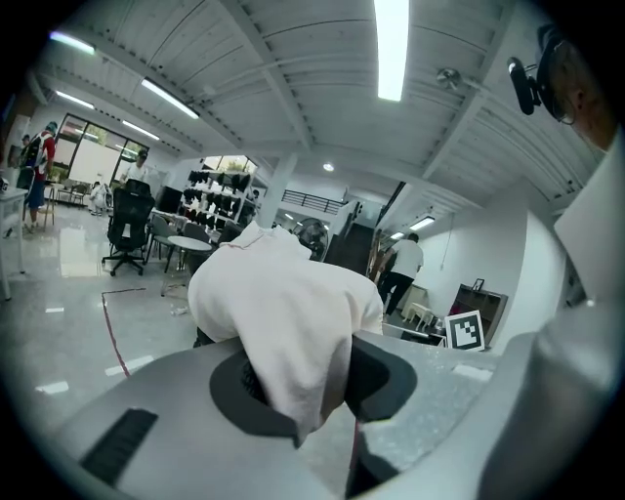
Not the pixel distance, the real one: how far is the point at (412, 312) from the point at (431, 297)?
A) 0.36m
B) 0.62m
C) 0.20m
B)
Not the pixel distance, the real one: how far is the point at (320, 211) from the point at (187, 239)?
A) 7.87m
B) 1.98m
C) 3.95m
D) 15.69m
C)
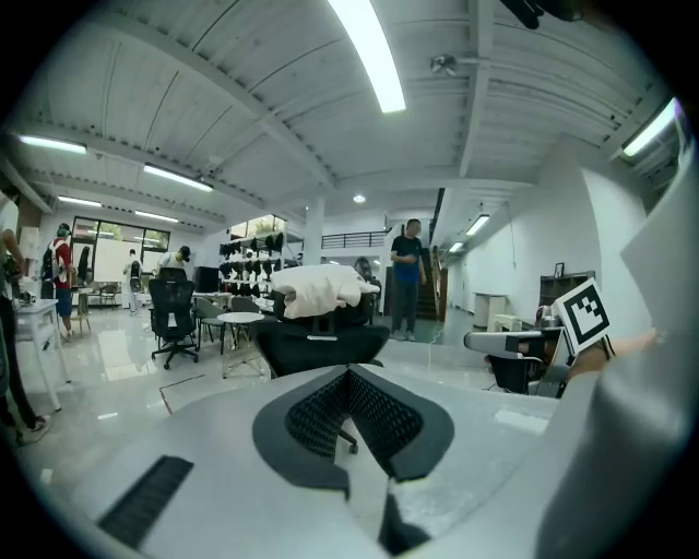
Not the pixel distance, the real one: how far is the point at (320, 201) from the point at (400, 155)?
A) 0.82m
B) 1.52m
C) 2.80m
B)
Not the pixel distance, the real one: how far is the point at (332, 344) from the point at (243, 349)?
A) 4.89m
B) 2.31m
B)
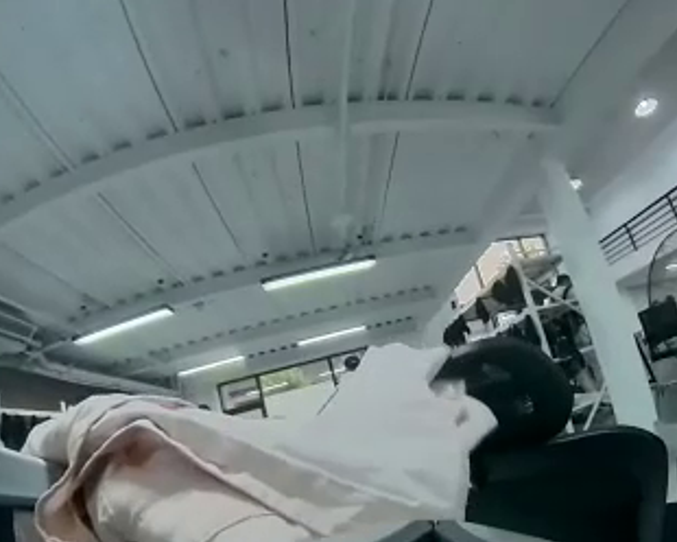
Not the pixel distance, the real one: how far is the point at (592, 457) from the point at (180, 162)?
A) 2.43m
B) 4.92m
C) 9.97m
A)
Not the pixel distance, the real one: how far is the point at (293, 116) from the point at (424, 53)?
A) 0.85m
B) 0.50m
A)
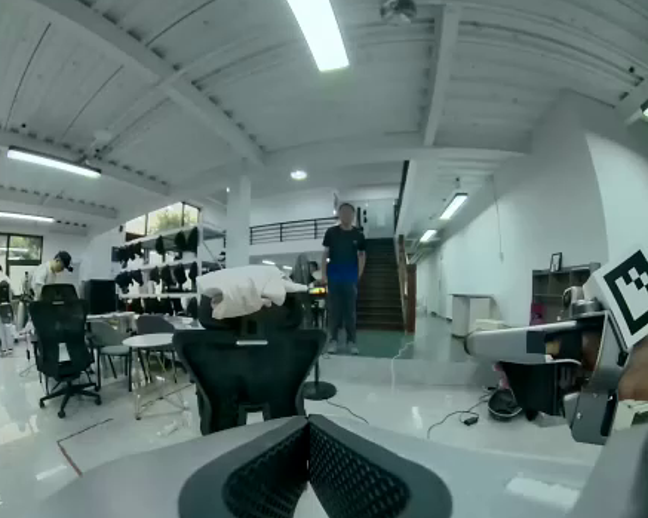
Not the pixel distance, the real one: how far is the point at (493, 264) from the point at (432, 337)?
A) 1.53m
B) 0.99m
A)
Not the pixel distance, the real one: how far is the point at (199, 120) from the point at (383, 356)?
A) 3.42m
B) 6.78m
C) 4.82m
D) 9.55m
A)
